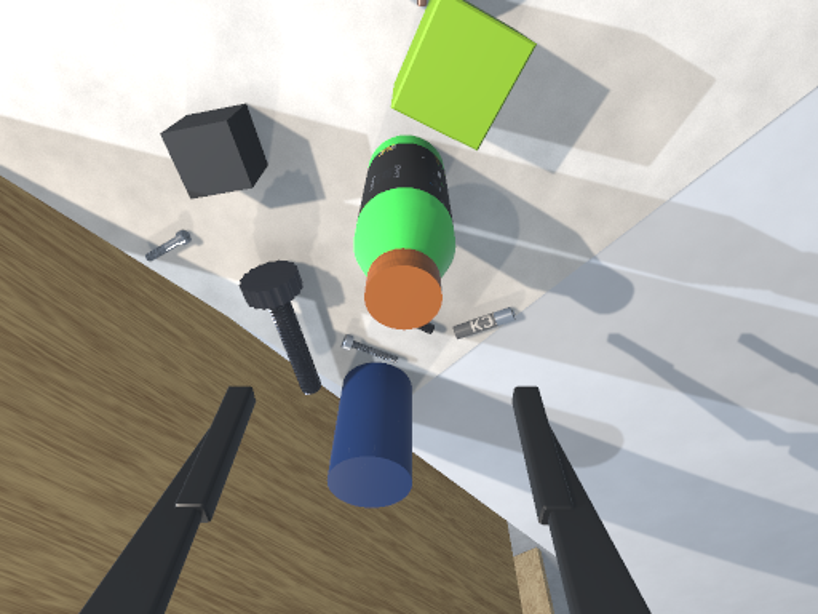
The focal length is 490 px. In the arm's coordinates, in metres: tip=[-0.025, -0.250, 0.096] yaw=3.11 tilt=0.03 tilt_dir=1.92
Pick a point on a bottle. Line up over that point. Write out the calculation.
Bottle: at (405, 232)
Where the gripper would land: (389, 293)
Offset right in the image: about 0.006 m
Offset up in the image: about 0.014 m
Image right, in the arm's axes = (cos(yaw), sin(yaw)) = (cos(3.11), sin(3.11)) = (-1.000, 0.032)
Image up, in the arm's axes = (-sin(yaw), cos(yaw)) = (-0.032, -1.000)
Move = offset right * image right + offset up * image up = 0.006 * (-1.000, 0.032) + 0.014 * (-0.032, -1.000) = (-0.006, -0.014) m
Goal = tip + move = (-0.025, -0.250) + (-0.006, -0.014) = (-0.031, -0.264) m
Distance to move = sqrt((-0.006)^2 + (-0.014)^2) = 0.015 m
Already lined up (within 0.02 m)? 0.015 < 0.02, so yes
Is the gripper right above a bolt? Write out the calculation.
Bolt: at (275, 291)
Where the gripper would land: (389, 293)
Offset right in the image: about -0.077 m
Offset up in the image: about -0.064 m
Image right, in the arm's axes = (cos(yaw), sin(yaw)) = (cos(3.11), sin(3.11)) = (-1.000, 0.032)
Image up, in the arm's axes = (-sin(yaw), cos(yaw)) = (-0.032, -1.000)
Move = offset right * image right + offset up * image up = -0.077 * (-1.000, 0.032) + (-0.064) * (-0.032, -1.000) = (0.079, 0.062) m
Goal = tip + move = (-0.025, -0.250) + (0.079, 0.062) = (0.054, -0.188) m
Distance to move = sqrt(0.079^2 + 0.062^2) = 0.100 m
Lined up (within 0.02 m)? 0.100 >= 0.02, so no
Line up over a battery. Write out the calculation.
Battery: at (484, 323)
Where the gripper would land: (389, 293)
Offset right in the image: about 0.060 m
Offset up in the image: about -0.109 m
Image right, in the arm's axes = (cos(yaw), sin(yaw)) = (cos(3.11), sin(3.11)) = (-1.000, 0.032)
Image up, in the arm's axes = (-sin(yaw), cos(yaw)) = (-0.032, -1.000)
Move = offset right * image right + offset up * image up = 0.060 * (-1.000, 0.032) + (-0.109) * (-0.032, -1.000) = (-0.057, 0.111) m
Goal = tip + move = (-0.025, -0.250) + (-0.057, 0.111) = (-0.082, -0.139) m
Distance to move = sqrt((-0.057)^2 + 0.111^2) = 0.125 m
Already lined up (within 0.02 m)? 0.125 >= 0.02, so no
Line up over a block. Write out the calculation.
Block: at (459, 71)
Where the gripper would land: (389, 293)
Offset right in the image: about 0.029 m
Offset up in the image: about 0.064 m
Image right, in the arm's axes = (cos(yaw), sin(yaw)) = (cos(3.11), sin(3.11)) = (-1.000, 0.032)
Image up, in the arm's axes = (-sin(yaw), cos(yaw)) = (-0.032, -1.000)
Move = offset right * image right + offset up * image up = 0.029 * (-1.000, 0.032) + 0.064 * (-0.032, -1.000) = (-0.031, -0.063) m
Goal = tip + move = (-0.025, -0.250) + (-0.031, -0.063) = (-0.056, -0.313) m
Distance to move = sqrt((-0.031)^2 + (-0.063)^2) = 0.070 m
Already lined up (within 0.02 m)? 0.070 >= 0.02, so no
